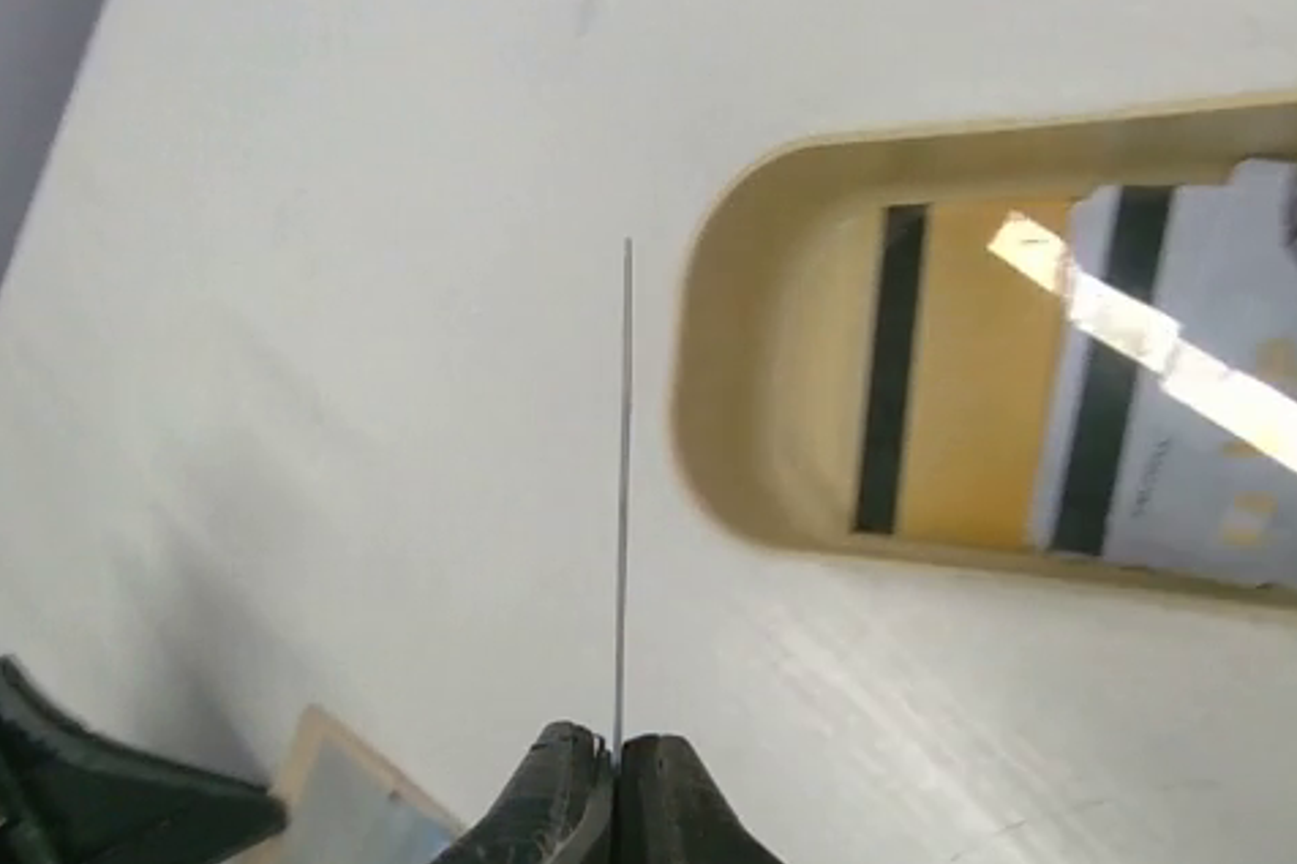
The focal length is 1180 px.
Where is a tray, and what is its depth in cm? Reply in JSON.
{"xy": [786, 246], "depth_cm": 31.3}
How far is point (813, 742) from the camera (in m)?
0.33
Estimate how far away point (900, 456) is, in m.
0.30
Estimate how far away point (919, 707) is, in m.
0.31
